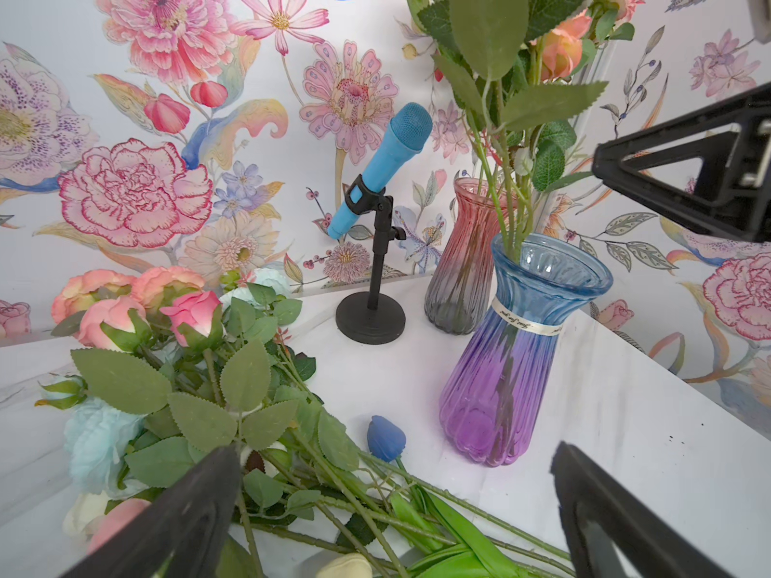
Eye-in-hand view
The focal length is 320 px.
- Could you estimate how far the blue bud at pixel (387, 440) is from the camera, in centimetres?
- 32.2 cm.
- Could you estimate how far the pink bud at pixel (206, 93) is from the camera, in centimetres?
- 39.0 cm.
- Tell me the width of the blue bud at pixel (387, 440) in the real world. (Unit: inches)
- 1.5 in wide.
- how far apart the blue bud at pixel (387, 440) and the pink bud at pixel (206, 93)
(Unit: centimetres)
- Looks like 42.7 cm.
